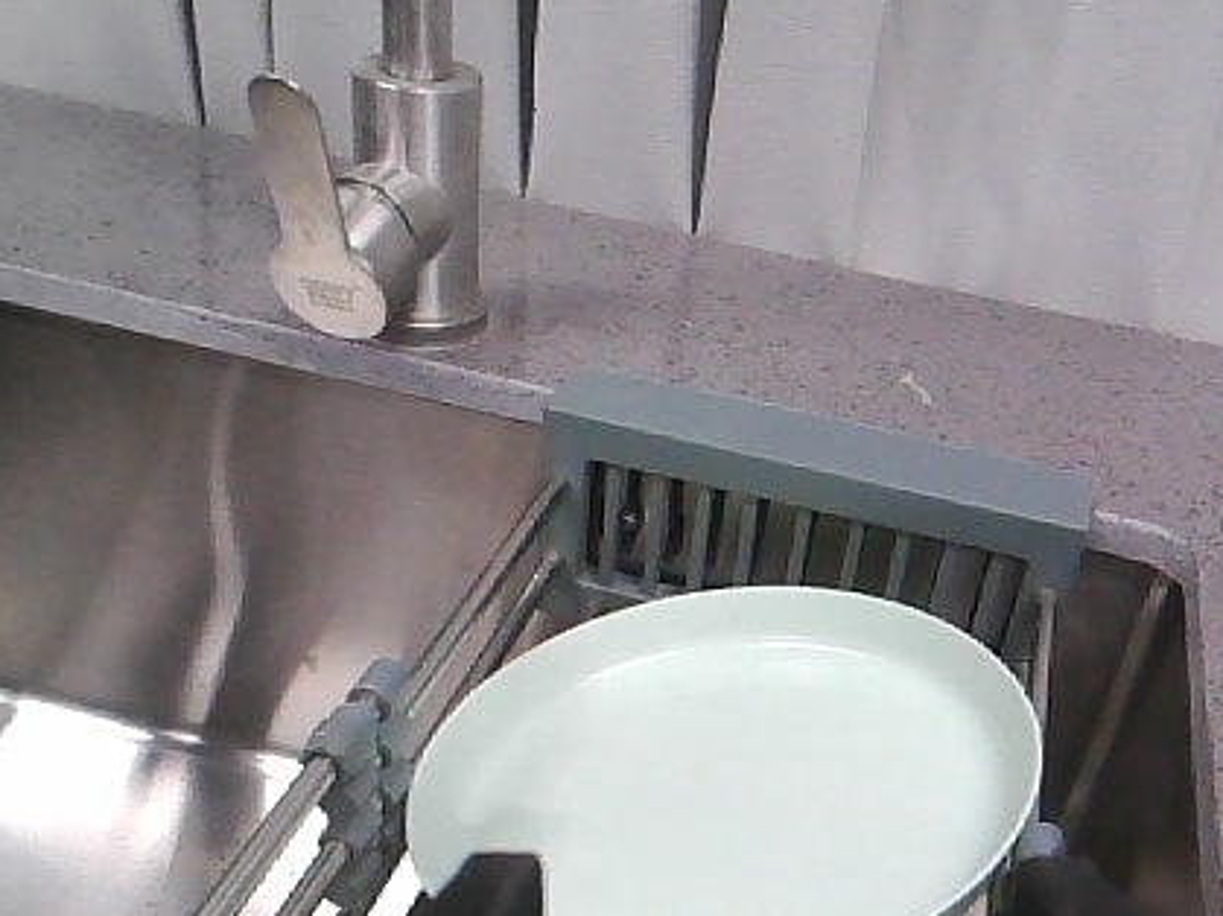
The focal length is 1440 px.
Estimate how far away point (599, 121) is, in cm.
64.7
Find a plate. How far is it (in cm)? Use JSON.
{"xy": [734, 792], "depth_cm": 43.8}
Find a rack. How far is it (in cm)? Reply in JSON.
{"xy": [818, 482], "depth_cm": 50.1}
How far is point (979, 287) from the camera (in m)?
0.658
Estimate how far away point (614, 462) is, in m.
0.512
